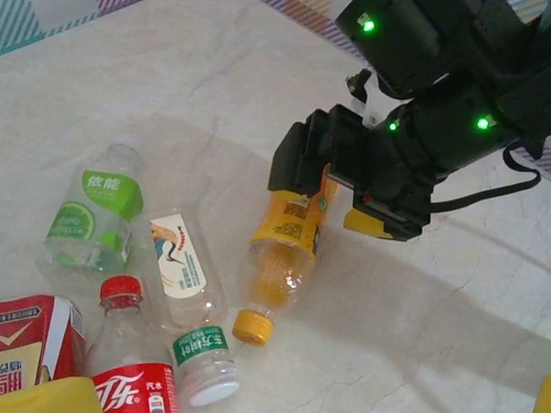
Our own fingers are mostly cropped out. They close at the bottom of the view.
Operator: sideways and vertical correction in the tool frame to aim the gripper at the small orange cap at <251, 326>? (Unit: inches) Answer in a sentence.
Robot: The in-plane displacement from the gripper axis to the small orange cap at <251, 326> amounts to 1.9 in to the left and 5.5 in down.
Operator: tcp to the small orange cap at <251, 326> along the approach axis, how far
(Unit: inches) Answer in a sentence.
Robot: The remaining forward travel before the fingers are even with the small orange cap at <251, 326> is 8.2 in.
